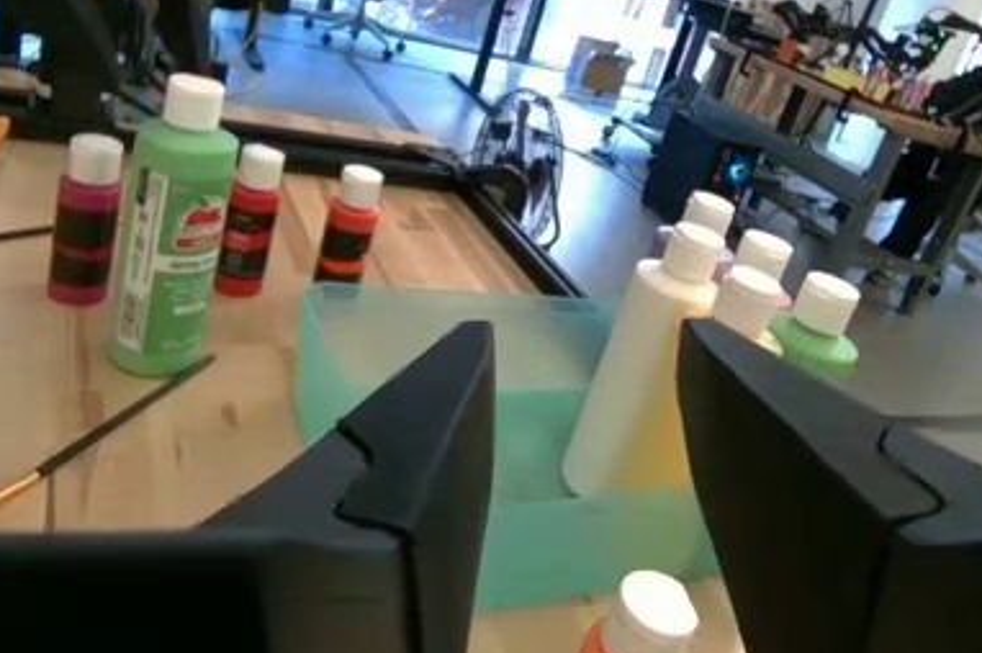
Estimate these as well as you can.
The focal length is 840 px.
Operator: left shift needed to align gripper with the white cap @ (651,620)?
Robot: No.
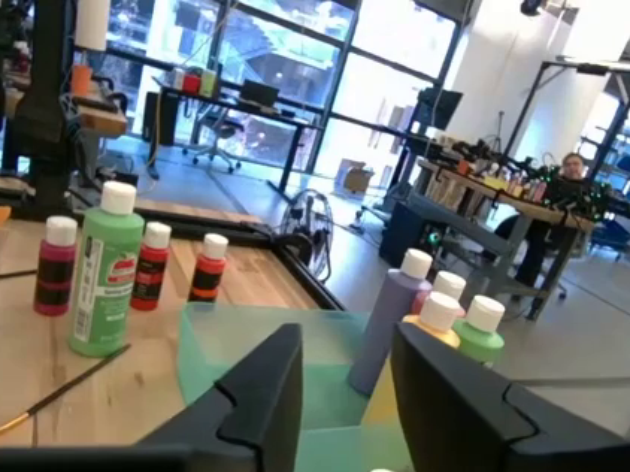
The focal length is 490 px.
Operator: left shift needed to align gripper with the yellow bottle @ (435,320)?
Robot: No.
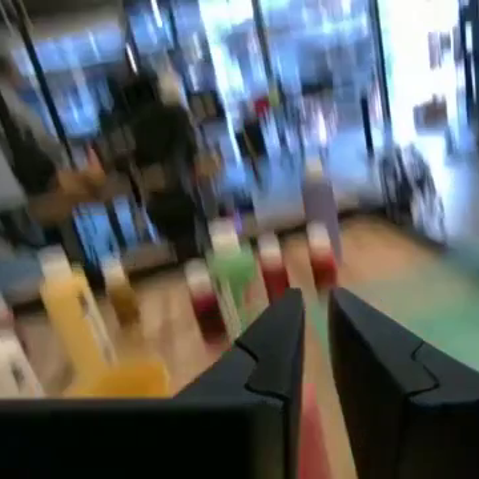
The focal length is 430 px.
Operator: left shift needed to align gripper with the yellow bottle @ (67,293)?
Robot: Yes.
